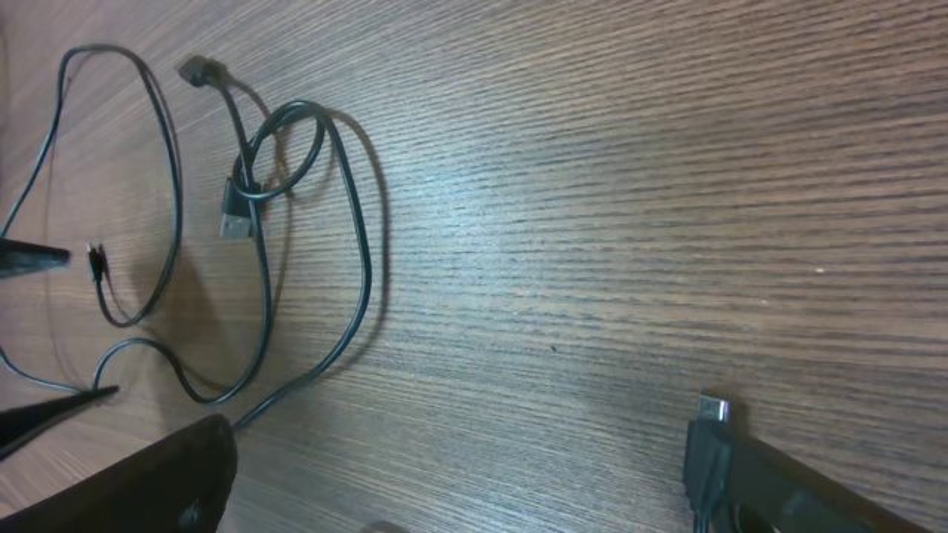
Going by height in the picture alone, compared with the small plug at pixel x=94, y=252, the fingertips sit lower.
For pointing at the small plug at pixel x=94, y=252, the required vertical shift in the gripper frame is down.
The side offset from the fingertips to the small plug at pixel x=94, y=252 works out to 26.8 cm to the left.
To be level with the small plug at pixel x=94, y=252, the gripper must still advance 23.7 cm.
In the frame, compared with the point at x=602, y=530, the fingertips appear higher.
